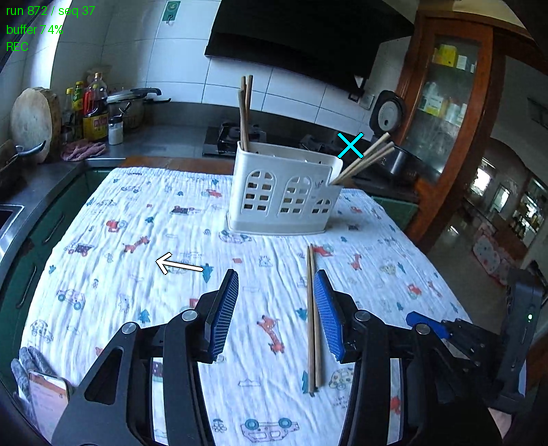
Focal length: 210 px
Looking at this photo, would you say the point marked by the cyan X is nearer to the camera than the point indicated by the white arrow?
no

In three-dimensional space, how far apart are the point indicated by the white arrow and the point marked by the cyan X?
52.3 inches

